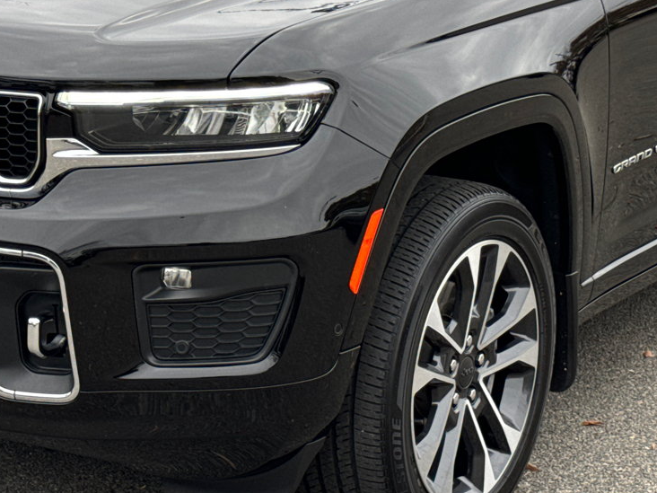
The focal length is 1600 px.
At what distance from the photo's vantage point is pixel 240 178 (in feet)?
9.83

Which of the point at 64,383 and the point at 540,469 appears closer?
the point at 64,383

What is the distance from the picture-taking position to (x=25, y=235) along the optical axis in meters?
2.98

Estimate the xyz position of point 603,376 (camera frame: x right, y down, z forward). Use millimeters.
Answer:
(826, 389, 4848)

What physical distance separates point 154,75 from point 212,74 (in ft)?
0.35

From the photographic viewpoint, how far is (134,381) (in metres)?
3.06

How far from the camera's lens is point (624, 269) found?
4.29 meters

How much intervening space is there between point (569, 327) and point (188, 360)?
1288 mm

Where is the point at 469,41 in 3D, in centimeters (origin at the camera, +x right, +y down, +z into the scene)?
(31, -45, 347)

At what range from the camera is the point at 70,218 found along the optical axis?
2.97m

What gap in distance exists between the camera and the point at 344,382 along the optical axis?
10.5 feet

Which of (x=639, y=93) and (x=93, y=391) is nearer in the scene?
(x=93, y=391)

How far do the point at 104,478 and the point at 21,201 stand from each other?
1.21 meters

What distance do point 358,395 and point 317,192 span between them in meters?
0.50

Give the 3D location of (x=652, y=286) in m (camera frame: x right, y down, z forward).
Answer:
(1.13, 0.14, 5.61)

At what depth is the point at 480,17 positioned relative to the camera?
3522mm

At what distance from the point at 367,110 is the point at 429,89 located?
0.69 ft

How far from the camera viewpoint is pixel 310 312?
309 centimetres

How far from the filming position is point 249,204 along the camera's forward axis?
2.98 m

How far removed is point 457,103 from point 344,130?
0.38m

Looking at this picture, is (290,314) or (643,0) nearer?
(290,314)
